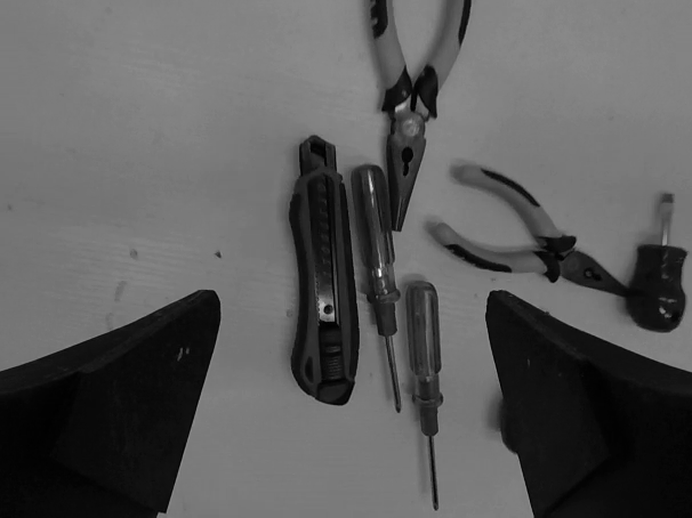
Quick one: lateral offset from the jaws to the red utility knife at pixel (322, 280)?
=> left by 2.0 cm
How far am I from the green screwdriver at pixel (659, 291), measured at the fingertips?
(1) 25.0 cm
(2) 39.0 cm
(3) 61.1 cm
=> 1
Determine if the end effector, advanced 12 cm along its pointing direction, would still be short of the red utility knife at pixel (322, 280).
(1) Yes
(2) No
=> 2
